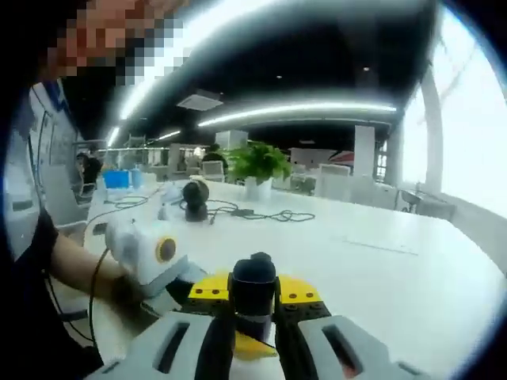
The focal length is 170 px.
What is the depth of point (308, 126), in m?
4.927
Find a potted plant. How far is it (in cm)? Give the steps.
Position in the image: (256, 162)
Endpoints: (242, 178), (282, 153)
Apparent span = √((282 − 242)² + (178 − 153)²) = 47 px
Actual span ≈ 24.7 cm
Depth = focal length × actual span ÷ apparent span = 170 × 24.7 ÷ 47 = 89.3 cm
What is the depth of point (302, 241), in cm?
45.5
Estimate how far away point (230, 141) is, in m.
4.792
